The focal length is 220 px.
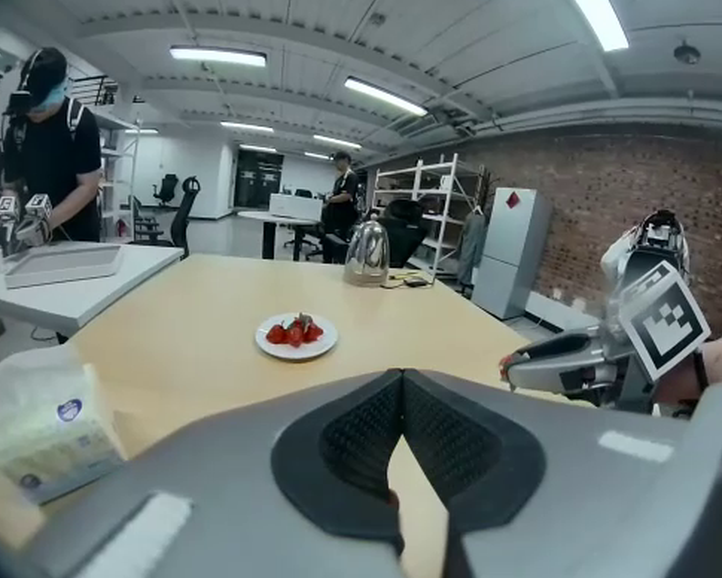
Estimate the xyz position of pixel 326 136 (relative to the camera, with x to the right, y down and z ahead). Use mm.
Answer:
(-882, -3439, 4460)

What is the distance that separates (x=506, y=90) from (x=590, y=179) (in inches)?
60.31

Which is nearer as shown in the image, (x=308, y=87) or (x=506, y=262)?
(x=506, y=262)

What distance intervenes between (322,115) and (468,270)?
164.56 inches

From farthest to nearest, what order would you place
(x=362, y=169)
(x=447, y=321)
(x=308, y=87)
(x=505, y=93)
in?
(x=362, y=169)
(x=308, y=87)
(x=505, y=93)
(x=447, y=321)

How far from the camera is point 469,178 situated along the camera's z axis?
310.8 cm

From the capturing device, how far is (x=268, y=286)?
0.64 meters

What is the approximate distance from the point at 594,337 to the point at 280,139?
20.150 feet

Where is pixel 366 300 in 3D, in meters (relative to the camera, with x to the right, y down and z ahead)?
(0.016, 0.032, 0.645)

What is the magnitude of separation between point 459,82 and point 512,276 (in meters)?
2.55

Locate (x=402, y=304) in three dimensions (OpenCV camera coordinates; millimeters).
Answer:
(119, 46, 641)

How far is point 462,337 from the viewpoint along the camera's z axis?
495mm

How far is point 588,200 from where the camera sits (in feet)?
5.12

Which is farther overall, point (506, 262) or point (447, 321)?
point (506, 262)

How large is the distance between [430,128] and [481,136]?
91.6cm

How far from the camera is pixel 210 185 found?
4.82 m

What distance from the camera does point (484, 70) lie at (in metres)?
1.58

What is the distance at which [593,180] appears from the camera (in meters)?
1.47

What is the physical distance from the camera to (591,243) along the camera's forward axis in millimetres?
1612

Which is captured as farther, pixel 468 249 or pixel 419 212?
pixel 468 249

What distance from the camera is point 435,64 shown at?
175.0cm

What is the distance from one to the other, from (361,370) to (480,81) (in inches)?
130.60

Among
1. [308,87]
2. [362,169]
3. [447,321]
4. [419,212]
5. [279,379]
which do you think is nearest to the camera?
[279,379]
